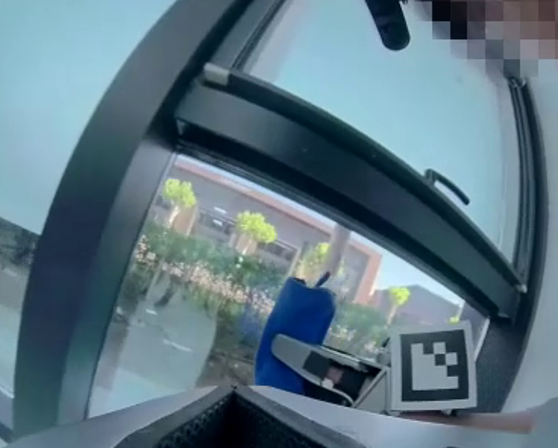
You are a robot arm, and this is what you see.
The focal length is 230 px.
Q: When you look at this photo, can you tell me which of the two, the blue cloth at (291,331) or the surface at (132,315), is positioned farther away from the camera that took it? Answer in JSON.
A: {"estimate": "surface at (132,315)"}
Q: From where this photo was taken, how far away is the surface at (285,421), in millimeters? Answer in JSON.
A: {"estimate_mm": 62}
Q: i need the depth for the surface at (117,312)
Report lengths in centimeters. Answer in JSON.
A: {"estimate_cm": 30.0}
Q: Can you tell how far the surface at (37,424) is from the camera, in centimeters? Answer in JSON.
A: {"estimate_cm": 11.9}
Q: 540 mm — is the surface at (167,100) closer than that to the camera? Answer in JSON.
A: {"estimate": true}
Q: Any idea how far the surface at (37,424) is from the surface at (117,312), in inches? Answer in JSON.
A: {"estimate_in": 8.6}
